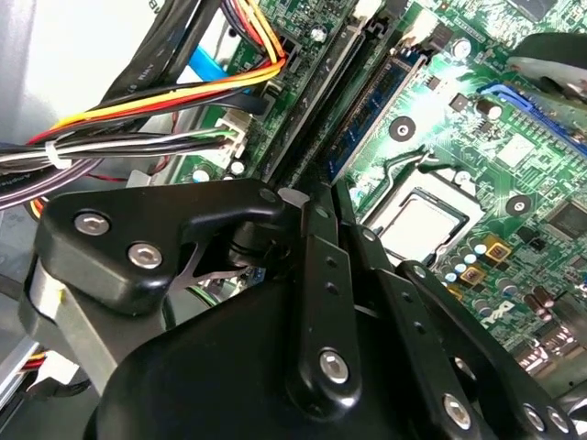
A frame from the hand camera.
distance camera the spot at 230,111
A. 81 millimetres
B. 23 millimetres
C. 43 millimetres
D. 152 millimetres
D
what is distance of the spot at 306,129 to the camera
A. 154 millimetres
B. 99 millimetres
A
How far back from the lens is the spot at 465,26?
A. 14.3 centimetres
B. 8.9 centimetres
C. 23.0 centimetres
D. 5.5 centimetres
A
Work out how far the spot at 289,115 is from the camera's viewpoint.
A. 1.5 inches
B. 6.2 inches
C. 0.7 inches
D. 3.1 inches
B
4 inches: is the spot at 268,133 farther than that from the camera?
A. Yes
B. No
A
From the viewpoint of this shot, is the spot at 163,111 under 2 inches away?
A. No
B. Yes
A
